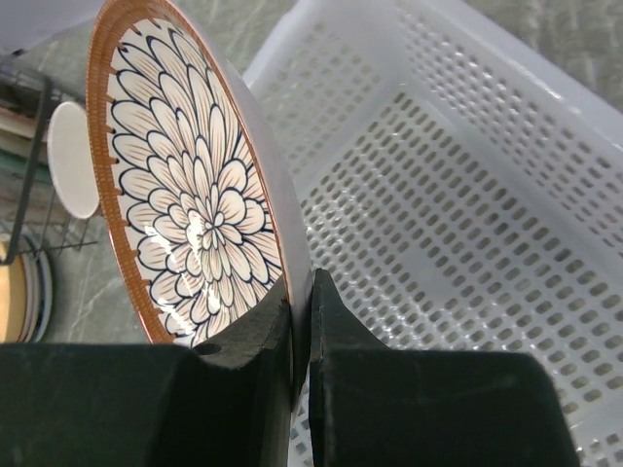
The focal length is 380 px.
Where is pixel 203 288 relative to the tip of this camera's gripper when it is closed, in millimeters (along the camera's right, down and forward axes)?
(-63, 15, 78)

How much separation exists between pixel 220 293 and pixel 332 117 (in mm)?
181

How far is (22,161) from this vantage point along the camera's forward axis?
50.5 cm

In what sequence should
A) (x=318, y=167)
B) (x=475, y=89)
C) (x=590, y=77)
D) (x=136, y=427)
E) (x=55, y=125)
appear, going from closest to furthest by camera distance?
(x=136, y=427)
(x=475, y=89)
(x=590, y=77)
(x=318, y=167)
(x=55, y=125)

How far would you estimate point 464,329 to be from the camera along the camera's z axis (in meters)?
0.280

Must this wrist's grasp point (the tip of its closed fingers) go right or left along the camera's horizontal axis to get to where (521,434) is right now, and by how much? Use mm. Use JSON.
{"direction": "right", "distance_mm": 21}

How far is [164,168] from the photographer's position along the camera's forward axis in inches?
8.74

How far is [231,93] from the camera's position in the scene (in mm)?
105

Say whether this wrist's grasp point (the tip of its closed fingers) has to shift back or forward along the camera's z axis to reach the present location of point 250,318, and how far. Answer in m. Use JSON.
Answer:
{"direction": "back", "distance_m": 0.055}

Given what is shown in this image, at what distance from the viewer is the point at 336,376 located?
0.107ft

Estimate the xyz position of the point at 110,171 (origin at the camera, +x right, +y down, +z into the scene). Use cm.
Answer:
(-13.2, -3.8, 24.1)

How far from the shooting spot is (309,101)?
0.300 m

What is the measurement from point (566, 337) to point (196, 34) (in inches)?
10.64

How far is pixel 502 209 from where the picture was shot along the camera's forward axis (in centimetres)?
27.0

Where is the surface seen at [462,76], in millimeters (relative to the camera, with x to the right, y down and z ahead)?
(88, -95, 232)

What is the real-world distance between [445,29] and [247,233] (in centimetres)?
15.1

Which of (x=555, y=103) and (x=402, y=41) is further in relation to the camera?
(x=402, y=41)

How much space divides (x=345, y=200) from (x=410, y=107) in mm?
95

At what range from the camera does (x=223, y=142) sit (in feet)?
0.559

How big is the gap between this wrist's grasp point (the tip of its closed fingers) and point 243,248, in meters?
0.047

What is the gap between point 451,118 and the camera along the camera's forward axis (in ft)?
0.945

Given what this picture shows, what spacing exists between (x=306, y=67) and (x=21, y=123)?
0.429 m

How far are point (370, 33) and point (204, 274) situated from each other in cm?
20.2

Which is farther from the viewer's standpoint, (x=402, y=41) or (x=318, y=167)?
(x=318, y=167)

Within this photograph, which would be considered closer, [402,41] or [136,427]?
[136,427]

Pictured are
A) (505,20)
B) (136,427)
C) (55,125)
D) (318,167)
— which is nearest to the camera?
(136,427)

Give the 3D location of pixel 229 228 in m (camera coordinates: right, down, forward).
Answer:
(-0.044, -0.002, 0.188)
